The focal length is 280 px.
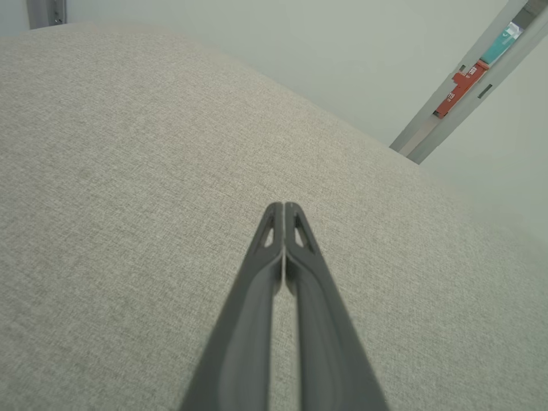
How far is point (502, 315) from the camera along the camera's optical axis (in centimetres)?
25.3

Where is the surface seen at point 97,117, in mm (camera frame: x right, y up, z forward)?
(-141, 70, 217)

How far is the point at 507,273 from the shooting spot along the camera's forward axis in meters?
0.306

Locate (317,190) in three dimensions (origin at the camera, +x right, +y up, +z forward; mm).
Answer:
(41, 15, 264)

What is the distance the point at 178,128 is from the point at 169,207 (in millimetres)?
89

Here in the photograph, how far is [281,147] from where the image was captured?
11.31 inches

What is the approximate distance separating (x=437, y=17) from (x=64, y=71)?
0.662 metres

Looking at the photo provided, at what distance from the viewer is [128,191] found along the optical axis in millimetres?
186

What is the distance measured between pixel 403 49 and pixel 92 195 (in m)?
0.671

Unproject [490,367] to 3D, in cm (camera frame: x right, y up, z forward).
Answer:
(16.8, -12.6, 21.0)

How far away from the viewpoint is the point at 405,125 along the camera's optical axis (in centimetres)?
69.8

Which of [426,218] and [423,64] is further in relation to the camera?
[423,64]

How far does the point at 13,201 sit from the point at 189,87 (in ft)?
0.658

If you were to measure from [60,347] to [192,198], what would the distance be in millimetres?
112

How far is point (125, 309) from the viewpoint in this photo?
0.482 ft

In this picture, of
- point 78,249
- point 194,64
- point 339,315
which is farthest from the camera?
point 194,64

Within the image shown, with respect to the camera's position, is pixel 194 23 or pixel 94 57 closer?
pixel 94 57

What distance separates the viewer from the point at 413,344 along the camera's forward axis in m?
0.197

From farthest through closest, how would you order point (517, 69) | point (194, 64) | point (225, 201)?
1. point (517, 69)
2. point (194, 64)
3. point (225, 201)

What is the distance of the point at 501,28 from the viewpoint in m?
0.524

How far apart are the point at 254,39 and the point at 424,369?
0.713 m

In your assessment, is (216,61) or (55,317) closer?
(55,317)

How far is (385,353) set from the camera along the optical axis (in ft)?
0.610
